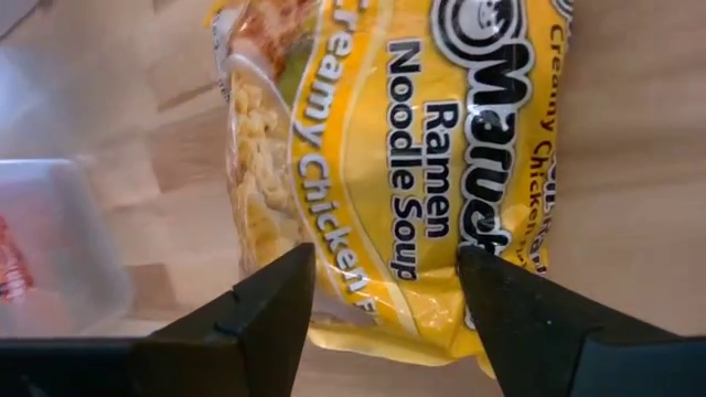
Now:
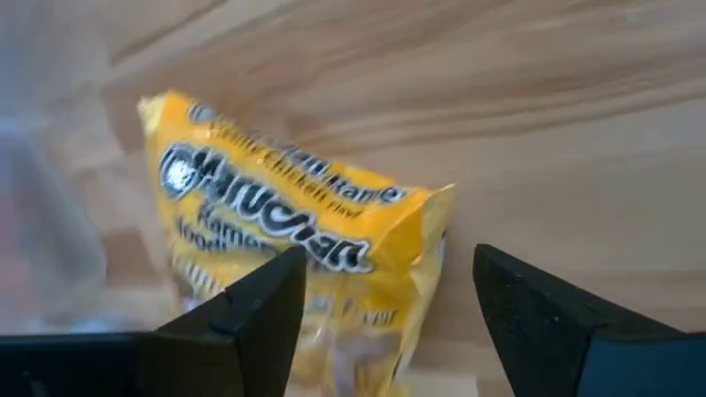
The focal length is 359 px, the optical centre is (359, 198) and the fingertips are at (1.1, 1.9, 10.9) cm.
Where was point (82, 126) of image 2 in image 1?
[118, 165]
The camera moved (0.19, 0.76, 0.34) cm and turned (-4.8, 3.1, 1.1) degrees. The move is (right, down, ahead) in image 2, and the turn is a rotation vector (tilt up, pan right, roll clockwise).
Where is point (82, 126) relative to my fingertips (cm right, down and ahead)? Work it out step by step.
In image 1: (118, 165)
Lens distortion: small, but there's too little parallax to triangulate reliably
Depth: about 22.1 cm
Right of the camera: about -17.4 cm
Down from the camera: about -4.5 cm
Offset = (right, down, depth) - fingertips = (-17.4, -4.5, 22.1) - (1.1, 1.9, 10.9) = (-18.5, -6.4, 11.2) cm
Between the fingers? no
